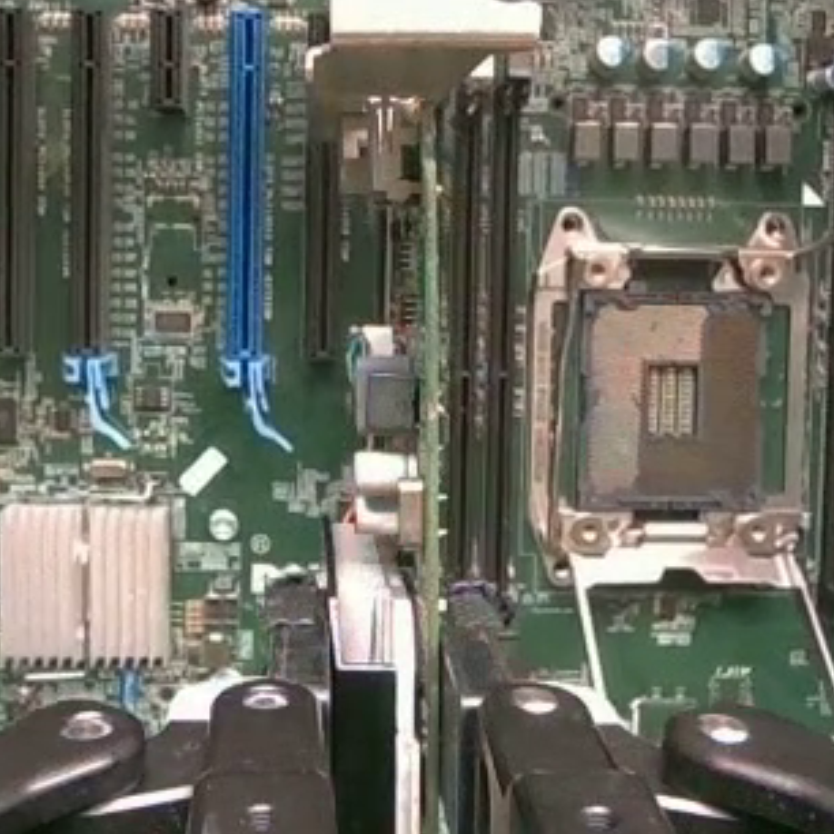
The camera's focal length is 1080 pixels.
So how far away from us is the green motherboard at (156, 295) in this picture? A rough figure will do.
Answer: Close to 29 centimetres.
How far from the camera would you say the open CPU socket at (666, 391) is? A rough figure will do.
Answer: About 29 centimetres from the camera.
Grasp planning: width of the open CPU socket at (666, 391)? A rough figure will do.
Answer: roughly 8 centimetres
